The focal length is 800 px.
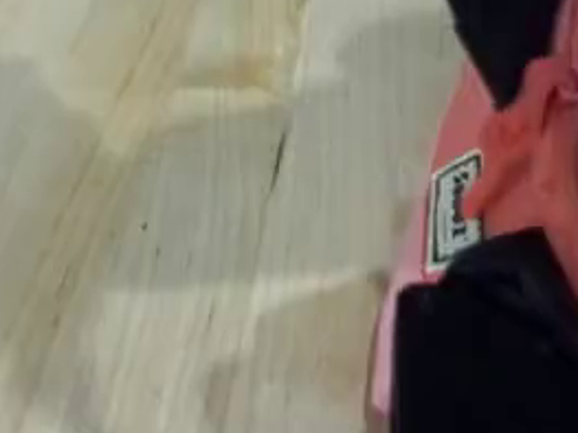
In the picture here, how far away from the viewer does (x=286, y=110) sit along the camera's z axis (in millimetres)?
318

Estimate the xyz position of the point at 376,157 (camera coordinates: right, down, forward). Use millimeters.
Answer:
(34, -23, 305)

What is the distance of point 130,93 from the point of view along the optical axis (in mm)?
322

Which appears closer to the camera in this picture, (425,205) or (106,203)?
(425,205)

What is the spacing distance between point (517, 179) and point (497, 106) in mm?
19

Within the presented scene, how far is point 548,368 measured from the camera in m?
0.140

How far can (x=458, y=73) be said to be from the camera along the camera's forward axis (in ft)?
1.097

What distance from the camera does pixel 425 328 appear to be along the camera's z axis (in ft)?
0.496

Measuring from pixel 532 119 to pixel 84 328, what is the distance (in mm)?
152

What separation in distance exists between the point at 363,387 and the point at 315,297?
1.38 inches

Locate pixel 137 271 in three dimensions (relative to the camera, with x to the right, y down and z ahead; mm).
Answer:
(-49, 18, 272)

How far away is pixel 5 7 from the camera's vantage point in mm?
352

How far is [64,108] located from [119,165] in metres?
0.037

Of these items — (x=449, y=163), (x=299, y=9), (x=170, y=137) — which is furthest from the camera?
(x=299, y=9)

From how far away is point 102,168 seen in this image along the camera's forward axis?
0.298m

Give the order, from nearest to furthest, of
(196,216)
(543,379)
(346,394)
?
(543,379)
(346,394)
(196,216)

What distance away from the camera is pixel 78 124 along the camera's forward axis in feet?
1.023

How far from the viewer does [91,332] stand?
25.8 centimetres

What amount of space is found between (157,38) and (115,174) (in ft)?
0.248

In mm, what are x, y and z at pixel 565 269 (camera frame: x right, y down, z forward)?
(62, 12, 173)

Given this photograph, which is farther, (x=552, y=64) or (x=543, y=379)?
(x=552, y=64)

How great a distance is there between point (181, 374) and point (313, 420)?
0.043m

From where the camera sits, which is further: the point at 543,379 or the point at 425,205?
the point at 425,205
